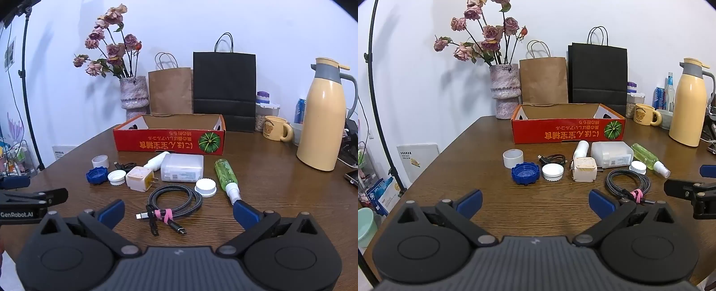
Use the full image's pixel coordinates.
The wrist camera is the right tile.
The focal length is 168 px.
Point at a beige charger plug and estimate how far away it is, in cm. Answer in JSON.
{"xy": [584, 171], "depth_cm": 29.1}
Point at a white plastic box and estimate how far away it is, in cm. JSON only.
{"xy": [612, 154], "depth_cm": 31.7}
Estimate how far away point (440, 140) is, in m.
0.892
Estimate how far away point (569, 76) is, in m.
0.662
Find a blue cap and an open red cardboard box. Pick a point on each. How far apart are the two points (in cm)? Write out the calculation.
Blue cap: pixel (525, 174), depth ~ 30.6 cm
Open red cardboard box: pixel (568, 133), depth ~ 45.0 cm
Gap across the image ~ 14.0 cm
Depth gap = 45.0 - 30.6 = 14.4 cm
Straight-line distance = sqrt(gap across the image**2 + depth gap**2) = sqrt(14.0**2 + 14.4**2) = 20.1 cm
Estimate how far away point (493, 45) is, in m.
0.505
